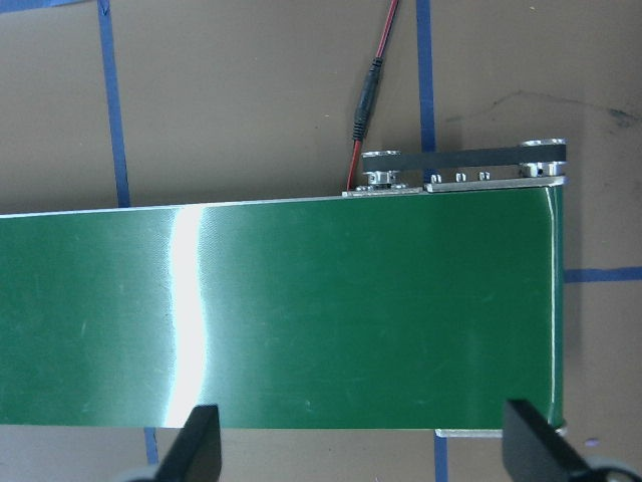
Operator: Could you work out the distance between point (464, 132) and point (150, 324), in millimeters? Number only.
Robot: 258
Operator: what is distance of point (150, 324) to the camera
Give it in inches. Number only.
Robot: 12.3
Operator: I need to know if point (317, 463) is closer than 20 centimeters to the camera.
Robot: No.
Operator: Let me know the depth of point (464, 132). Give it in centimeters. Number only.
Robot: 33.7
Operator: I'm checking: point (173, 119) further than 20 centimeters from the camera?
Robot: Yes.
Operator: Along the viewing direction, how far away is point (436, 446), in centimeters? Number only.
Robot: 37.0
